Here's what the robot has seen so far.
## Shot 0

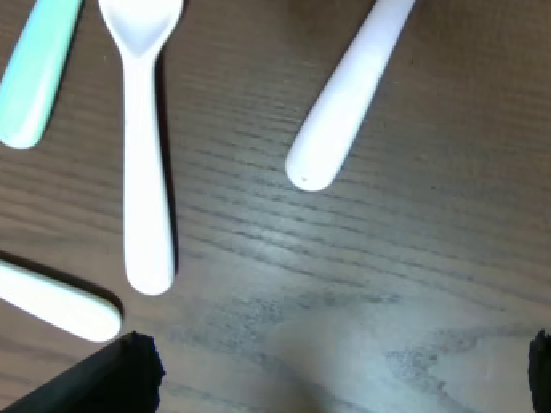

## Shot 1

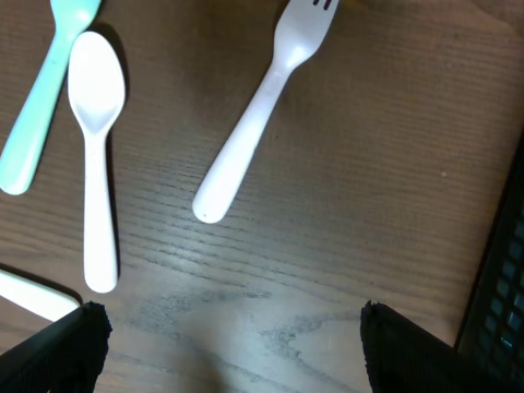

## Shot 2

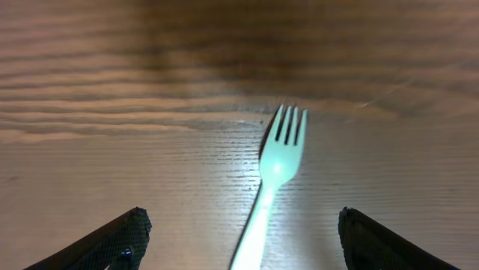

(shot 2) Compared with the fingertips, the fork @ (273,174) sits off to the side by 0.022 m to the right.
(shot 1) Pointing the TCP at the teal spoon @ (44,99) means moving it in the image up.
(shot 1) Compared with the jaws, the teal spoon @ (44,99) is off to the left.
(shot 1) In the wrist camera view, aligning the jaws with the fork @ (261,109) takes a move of 0.018 m to the right and 0.027 m up.
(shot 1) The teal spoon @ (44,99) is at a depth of 0.205 m.
